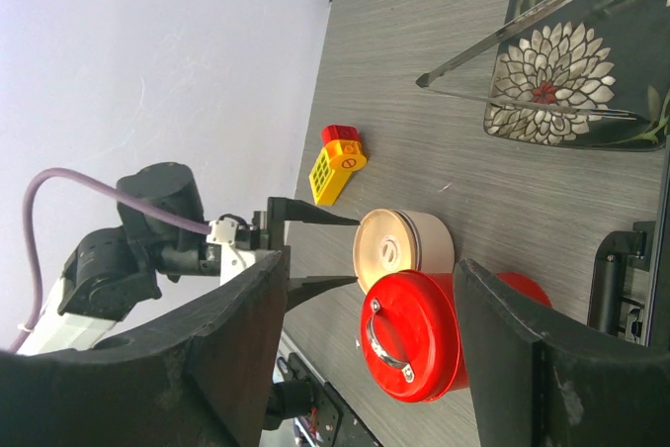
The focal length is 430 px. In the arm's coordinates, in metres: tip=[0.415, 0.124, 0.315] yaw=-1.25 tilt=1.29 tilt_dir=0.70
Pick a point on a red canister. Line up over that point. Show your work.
Red canister: pixel (409, 337)
Where the gripper would land: (650, 289)
Gap right in the picture ~ -0.141 m
Gap up in the picture ~ -0.034 m
Picture right, in the arm's axes = (cos(yaw), sin(yaw)) = (cos(-1.25), sin(-1.25)) = (0.315, -0.949)
Picture up, in the arm's axes = (-sin(yaw), cos(yaw)) = (0.949, 0.315)
Move = gap right * picture right + gap up * picture up = -0.141 * (0.315, -0.949) + (-0.034) * (0.949, 0.315) = (-0.077, 0.123) m
New position = tip + move = (0.415, 0.124) + (-0.077, 0.123) = (0.338, 0.247) m
Length of the move = sqrt((-0.077)**2 + 0.123**2) = 0.145 m
Lined up to begin with (within 0.02 m)? 0.145 >= 0.02, so no
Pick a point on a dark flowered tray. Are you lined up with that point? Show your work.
Dark flowered tray: pixel (608, 55)
Where the gripper would land: (650, 289)
Gap right in the picture ~ -0.019 m
Gap up in the picture ~ 0.209 m
Picture right, in the arm's axes = (cos(yaw), sin(yaw)) = (cos(-1.25), sin(-1.25)) = (0.315, -0.949)
Picture up, in the arm's axes = (-sin(yaw), cos(yaw)) = (0.949, 0.315)
Move = gap right * picture right + gap up * picture up = -0.019 * (0.315, -0.949) + 0.209 * (0.949, 0.315) = (0.192, 0.084) m
New position = tip + move = (0.415, 0.124) + (0.192, 0.084) = (0.607, 0.208) m
Length of the move = sqrt(0.192**2 + 0.084**2) = 0.210 m
Lined up (within 0.02 m)? 0.210 >= 0.02, so no
